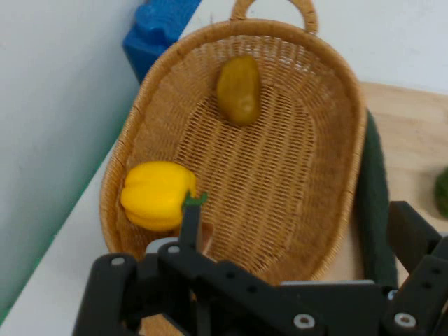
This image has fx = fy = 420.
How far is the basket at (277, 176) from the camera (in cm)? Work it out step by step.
Actual size ≈ 26.3 cm
Edges: (130, 112), (360, 155)
Apparent size = √((360 − 130)² + (155 − 112)²) = 234 px
Distance from the camera = focal length × actual size ÷ apparent size = 420 × 26.3 ÷ 234 = 47.2 cm
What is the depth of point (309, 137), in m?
0.544
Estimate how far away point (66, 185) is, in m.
0.763
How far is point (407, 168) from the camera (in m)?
0.528
